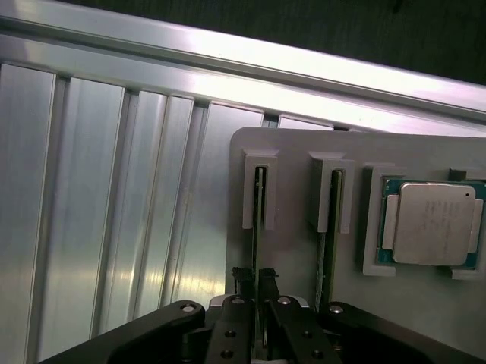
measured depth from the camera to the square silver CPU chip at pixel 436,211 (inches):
5.9
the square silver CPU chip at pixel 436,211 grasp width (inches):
1.5
